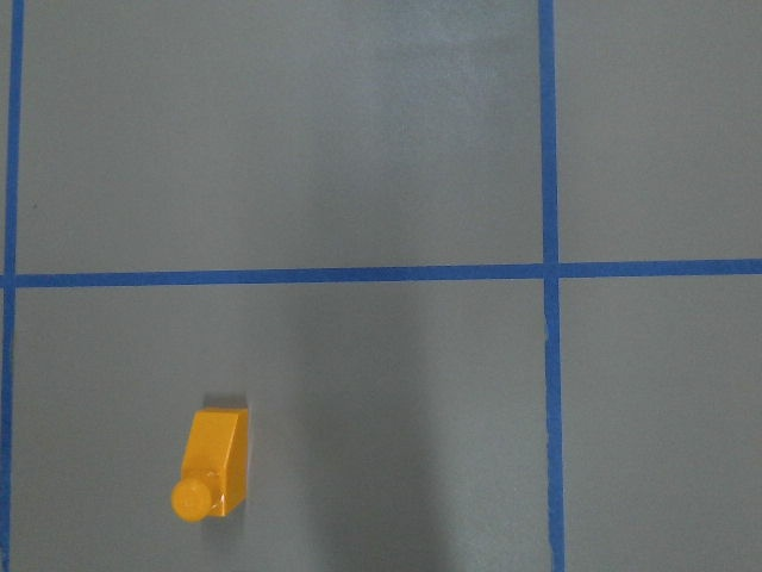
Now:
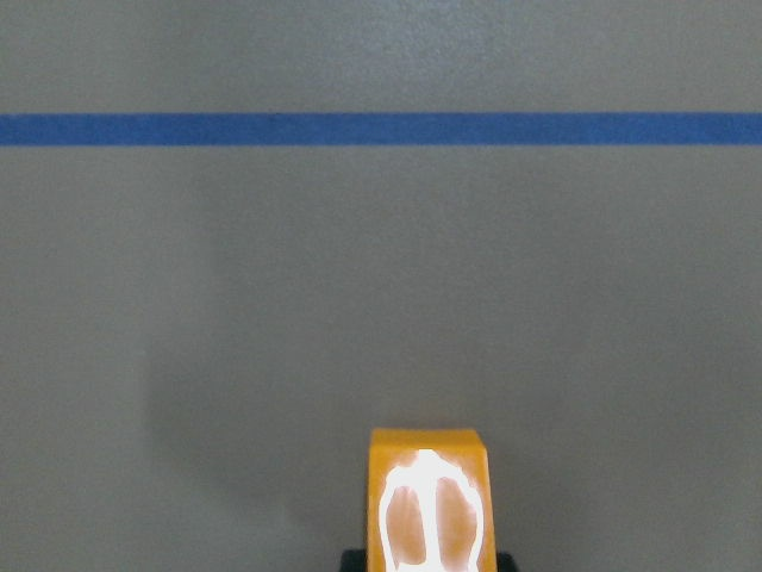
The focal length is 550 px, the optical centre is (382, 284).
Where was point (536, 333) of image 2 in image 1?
[260, 363]
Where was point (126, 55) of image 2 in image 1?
[96, 249]
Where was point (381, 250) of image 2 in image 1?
[197, 329]
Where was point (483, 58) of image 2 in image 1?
[238, 247]
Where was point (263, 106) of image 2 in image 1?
[150, 269]
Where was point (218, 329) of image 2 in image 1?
[132, 362]
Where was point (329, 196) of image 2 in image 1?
[176, 306]
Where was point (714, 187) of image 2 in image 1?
[334, 300]
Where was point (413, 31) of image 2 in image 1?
[209, 236]
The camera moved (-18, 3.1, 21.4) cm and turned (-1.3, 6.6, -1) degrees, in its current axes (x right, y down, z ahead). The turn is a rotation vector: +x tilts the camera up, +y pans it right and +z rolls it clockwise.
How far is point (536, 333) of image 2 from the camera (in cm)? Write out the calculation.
In image 1: (260, 363)
Lens distortion: small
Corrected for the turn = (260, 363) rotated by (1.3, -6.6, 1) degrees = (191, 350)
Parallax in x = 191 - 536 = -345 px
Pixels from centre = 191 - 382 = -191 px
Depth = (focal length · move right - pixels from centre · move ahead) / parallax = (550 · (-18) - (-191) · 21.4) / (-345) = (-9900 - (-4087.4)) / (-345) = -5812.6 / (-345) = 16.8 cm
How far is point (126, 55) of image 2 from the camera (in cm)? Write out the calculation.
In image 1: (96, 249)
Lens distortion: small
Corrected for the turn = (96, 249) rotated by (1.3, -6.6, 1) degrees = (10, 228)
Parallax in y = 228 - 55 = 173 px
Pixels from centre = 228 - 284 = -56 px
Depth = (focal length · move down - pixels from centre · move ahead) / parallax = (550 · 3.1 - (-56) · 21.4) / 173 = (1705 - (-1198.4)) / 173 = 2903.4 / 173 = 16.8 cm
